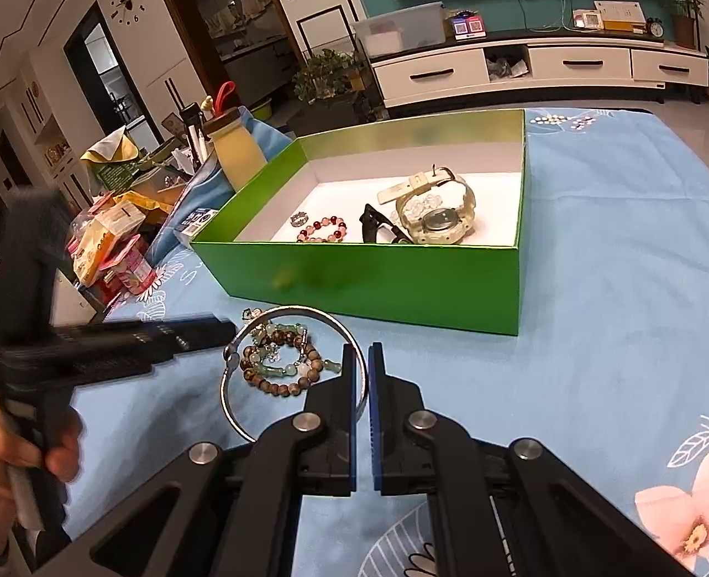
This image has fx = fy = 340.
Compute the depth of pixel (x=450, y=429) in camera coordinates. Measure in centimetres. Number only. 7.7
Not the pixel distance, the real one: how far is pixel (x=257, y=98) from pixel (x=82, y=191) (centimetres)? Number only. 240.7
Say the depth of pixel (x=355, y=45). Measure in centimetres. Number only. 171.8
Is pixel (x=634, y=431) farther from the camera than pixel (x=82, y=191), or is it the other way around? pixel (x=82, y=191)
